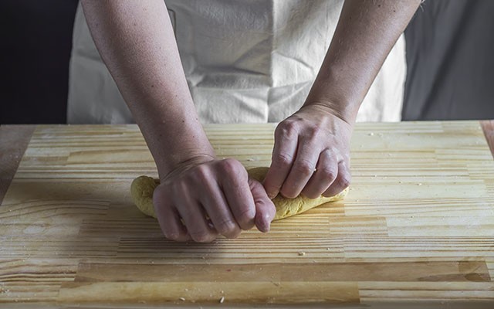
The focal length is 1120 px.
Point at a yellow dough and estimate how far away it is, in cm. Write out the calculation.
Pixel: (257, 174)
Edge pixels: (130, 192), (342, 198)
Span in pixels = sqrt((342 - 130)^2 + (198 - 192)^2) = 212 px
Real span ≈ 19.5 cm
Distance = focal length * real span / span in pixels = 1120 * 19.5 / 212 = 103.0 cm
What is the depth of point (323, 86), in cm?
107.8
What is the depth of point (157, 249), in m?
1.001
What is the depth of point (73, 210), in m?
1.054
